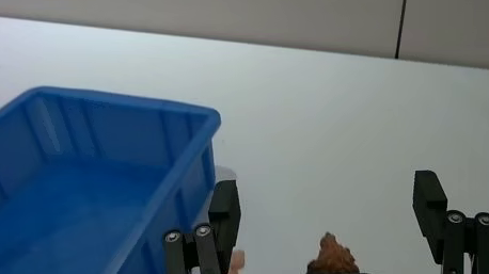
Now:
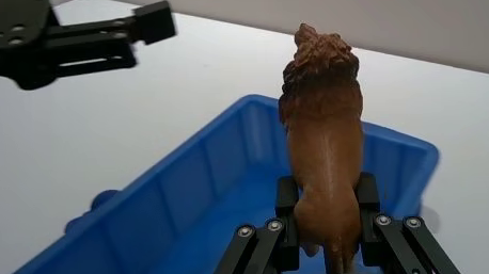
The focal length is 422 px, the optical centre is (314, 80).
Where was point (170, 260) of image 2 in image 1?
out of view
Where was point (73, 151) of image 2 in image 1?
out of view
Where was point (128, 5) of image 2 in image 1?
out of view
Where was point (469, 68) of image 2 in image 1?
[275, 45]
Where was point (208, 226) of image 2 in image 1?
out of view
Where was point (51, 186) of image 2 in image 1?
out of view
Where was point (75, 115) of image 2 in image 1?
out of view
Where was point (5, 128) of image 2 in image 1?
out of view
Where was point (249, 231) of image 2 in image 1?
on the gripper
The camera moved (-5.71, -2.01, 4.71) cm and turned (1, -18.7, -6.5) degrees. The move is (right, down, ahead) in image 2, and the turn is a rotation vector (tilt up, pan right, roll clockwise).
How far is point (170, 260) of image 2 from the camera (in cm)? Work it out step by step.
Same point in image 1: out of view, so can't triangulate
Estimated depth ≈ 31.2 cm
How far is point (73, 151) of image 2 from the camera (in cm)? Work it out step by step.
Same point in image 1: out of view, so can't triangulate
Estimated depth ≈ 44.4 cm
